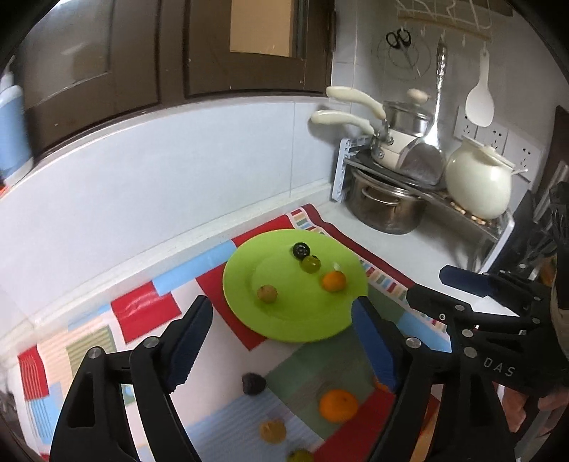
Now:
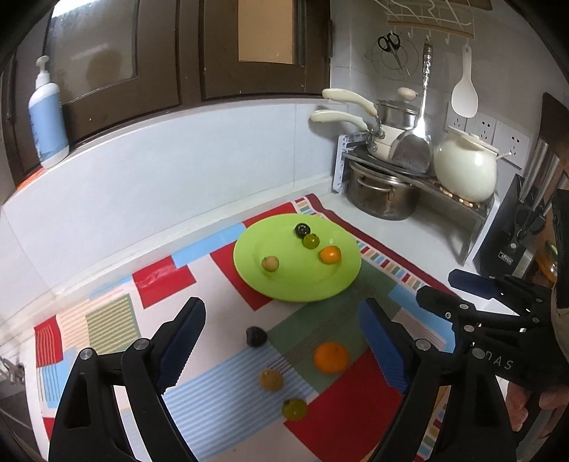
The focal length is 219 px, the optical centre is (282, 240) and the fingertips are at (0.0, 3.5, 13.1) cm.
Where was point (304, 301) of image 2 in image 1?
[306, 341]
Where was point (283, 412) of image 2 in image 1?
out of view
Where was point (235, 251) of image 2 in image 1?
[225, 277]
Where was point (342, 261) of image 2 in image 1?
[347, 289]
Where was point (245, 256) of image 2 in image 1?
[236, 283]
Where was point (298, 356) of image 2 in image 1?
[301, 402]
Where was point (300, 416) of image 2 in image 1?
out of view
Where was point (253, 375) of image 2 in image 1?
[252, 425]
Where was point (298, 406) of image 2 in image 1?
[304, 458]
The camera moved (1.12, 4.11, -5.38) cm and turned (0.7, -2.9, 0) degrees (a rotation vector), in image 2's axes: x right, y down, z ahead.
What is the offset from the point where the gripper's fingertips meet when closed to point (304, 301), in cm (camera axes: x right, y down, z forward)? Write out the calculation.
In image 1: (306, 341)
Lens distortion: too large to triangulate
Estimated depth ≈ 29.8 cm
Right of the camera ≈ 3.1 cm
Down from the camera ≈ 8.5 cm
Offset = (right, down, depth) − fingertips = (3.1, 8.5, 29.8) − (0.0, 3.5, 13.1) = (3.1, 5.0, 16.7) cm
Between the fingers? no
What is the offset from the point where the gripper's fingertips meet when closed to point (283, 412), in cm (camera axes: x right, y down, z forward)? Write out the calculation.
In image 1: out of view, so can't triangulate
Estimated depth ≈ 18.0 cm
Right of the camera ≈ 0.1 cm
Down from the camera ≈ 18.2 cm
Offset = (right, down, depth) − fingertips = (0.1, 18.2, 18.0) − (0.0, 3.5, 13.1) = (0.1, 14.7, 4.9) cm
Between the fingers? no
